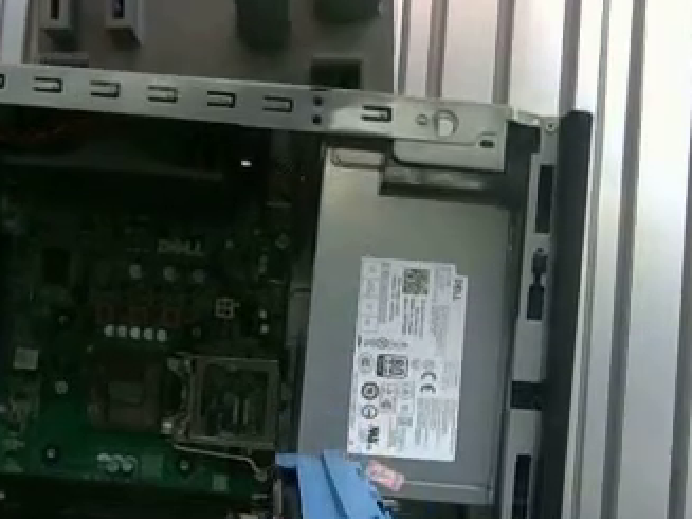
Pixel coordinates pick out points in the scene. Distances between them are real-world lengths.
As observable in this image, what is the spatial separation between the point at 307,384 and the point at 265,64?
23.5cm

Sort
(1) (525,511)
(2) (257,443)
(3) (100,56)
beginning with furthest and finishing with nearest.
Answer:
(3) (100,56) > (2) (257,443) > (1) (525,511)

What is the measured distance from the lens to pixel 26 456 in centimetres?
44.8

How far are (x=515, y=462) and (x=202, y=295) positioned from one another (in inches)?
8.39

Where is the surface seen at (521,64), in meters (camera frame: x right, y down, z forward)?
(0.104, -0.115, 0.520)

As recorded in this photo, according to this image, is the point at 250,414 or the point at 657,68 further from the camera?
the point at 657,68

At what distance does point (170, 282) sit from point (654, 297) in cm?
28.4

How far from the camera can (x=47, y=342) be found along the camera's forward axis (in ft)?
1.50

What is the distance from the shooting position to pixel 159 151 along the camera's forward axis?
33.4 centimetres

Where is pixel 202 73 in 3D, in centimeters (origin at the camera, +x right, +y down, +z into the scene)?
(-8.4, -10.7, 49.1)

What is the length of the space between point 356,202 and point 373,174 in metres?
0.01

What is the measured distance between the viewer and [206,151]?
0.34 meters

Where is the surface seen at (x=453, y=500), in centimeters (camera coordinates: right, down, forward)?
(4.2, 9.5, 32.5)

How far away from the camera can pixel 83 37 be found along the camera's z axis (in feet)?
1.59

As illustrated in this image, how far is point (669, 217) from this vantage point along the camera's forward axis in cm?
51.6

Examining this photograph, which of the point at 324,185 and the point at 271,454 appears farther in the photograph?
the point at 271,454

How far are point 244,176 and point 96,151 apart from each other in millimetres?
84

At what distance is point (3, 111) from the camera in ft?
1.07

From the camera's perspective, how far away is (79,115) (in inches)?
12.69

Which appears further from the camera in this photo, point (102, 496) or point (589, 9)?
point (589, 9)

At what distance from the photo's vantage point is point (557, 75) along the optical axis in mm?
521

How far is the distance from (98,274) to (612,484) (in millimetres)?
321

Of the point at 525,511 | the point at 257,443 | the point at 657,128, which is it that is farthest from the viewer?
the point at 657,128
